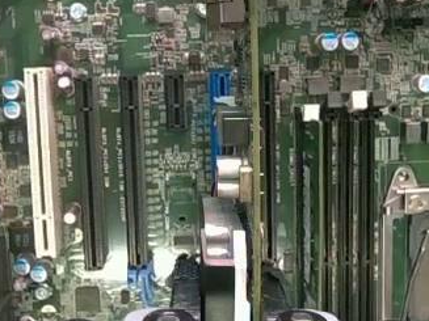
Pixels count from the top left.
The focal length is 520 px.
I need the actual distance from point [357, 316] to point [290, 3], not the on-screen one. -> 0.156 metres
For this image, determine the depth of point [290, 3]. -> 0.235 metres
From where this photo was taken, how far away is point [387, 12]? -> 0.238 metres
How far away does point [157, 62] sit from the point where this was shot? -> 0.236 metres
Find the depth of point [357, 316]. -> 0.262 metres
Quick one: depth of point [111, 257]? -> 0.250 metres
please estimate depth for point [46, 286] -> 0.249 metres
